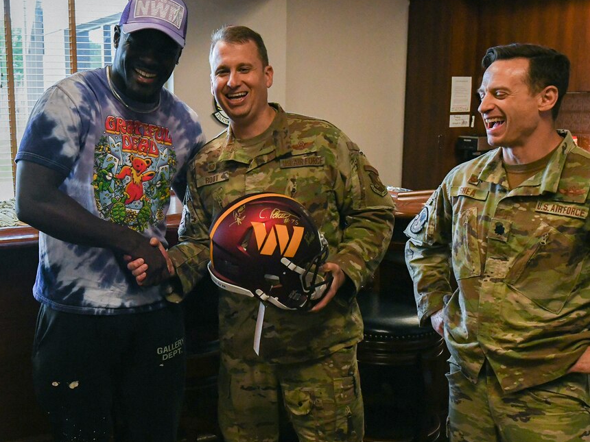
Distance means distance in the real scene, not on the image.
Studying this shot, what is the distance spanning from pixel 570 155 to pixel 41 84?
13.5ft

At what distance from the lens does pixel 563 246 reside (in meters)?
1.49

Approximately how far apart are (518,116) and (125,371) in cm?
114

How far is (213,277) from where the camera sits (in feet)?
5.30

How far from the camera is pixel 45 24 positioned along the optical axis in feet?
15.3

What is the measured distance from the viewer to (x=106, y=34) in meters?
4.87

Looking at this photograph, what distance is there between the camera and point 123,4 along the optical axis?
16.1ft

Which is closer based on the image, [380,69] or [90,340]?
[90,340]

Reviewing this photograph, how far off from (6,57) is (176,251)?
11.6 ft

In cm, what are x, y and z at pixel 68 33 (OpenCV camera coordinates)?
(-161, -134, 475)

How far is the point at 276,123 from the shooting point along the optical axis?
5.85 feet

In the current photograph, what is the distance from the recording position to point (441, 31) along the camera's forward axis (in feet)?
18.2

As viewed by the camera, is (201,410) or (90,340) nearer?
(90,340)

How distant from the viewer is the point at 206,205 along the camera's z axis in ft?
5.92

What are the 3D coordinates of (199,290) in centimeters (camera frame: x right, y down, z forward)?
(-33, 24, 232)

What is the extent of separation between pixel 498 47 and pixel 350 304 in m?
0.76

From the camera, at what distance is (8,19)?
457 cm

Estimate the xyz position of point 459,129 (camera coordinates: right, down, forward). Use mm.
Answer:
(1410, -783, 5619)

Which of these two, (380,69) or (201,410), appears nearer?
(201,410)

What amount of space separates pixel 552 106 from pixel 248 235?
776 millimetres

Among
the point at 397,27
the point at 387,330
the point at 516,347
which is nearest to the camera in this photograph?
the point at 516,347

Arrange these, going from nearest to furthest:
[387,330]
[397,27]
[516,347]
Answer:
1. [516,347]
2. [387,330]
3. [397,27]

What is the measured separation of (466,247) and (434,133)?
4201 mm
